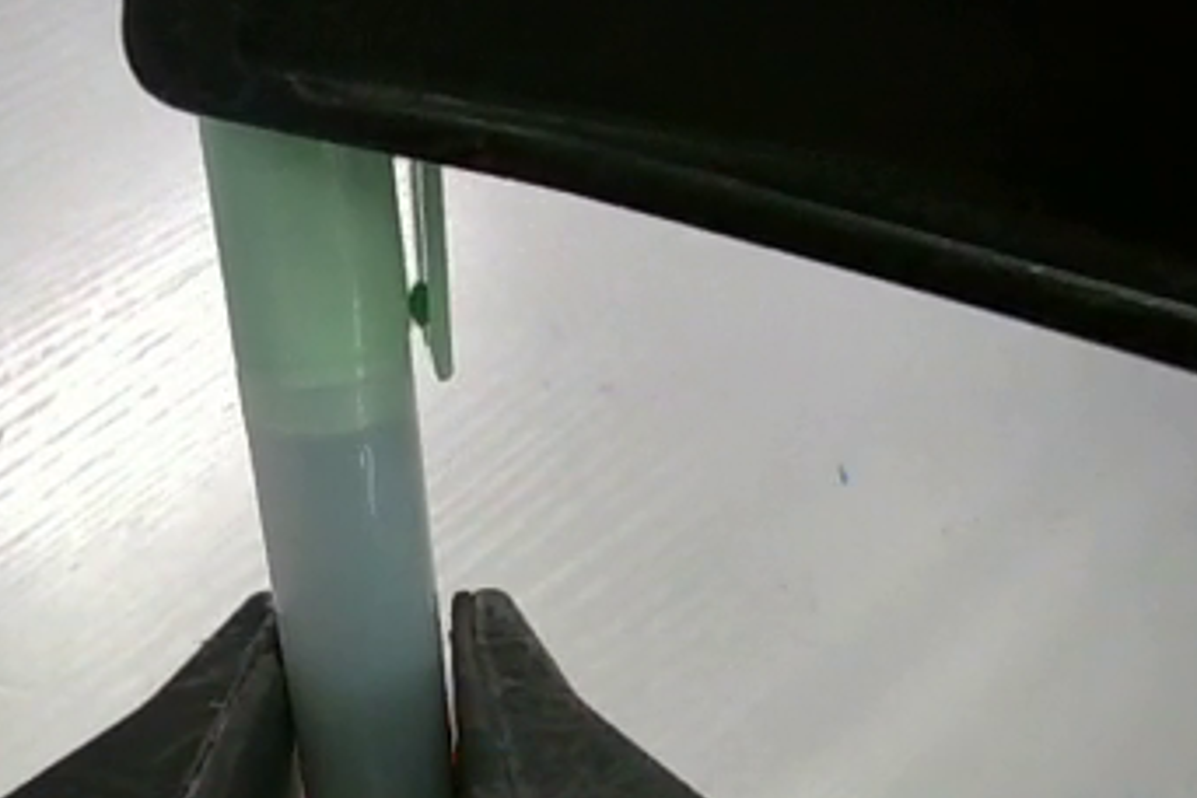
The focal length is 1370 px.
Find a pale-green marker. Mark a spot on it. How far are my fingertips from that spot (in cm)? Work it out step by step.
Where the fingertips would meet: pixel (379, 613), depth ≈ 14.9 cm
Pale-green marker: pixel (302, 208), depth ≈ 10.0 cm
Ahead = object depth - fingertip depth = 10.0 - 14.9 = -4.9 cm
Right of the fingertips ≈ -0.4 cm
Down from the fingertips ≈ -3.5 cm
Straight-line distance = √(ahead² + right² + down²) = √((-4.9)² + (-0.4)² + (-3.5)²) = 6.0 cm
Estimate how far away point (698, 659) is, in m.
0.33
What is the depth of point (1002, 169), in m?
0.08
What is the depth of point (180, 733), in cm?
9.9
